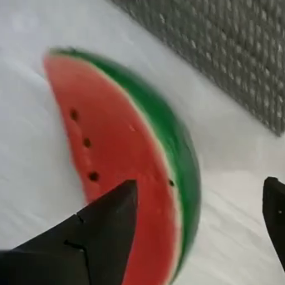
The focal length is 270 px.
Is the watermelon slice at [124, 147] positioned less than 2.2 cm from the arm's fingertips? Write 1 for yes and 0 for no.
0

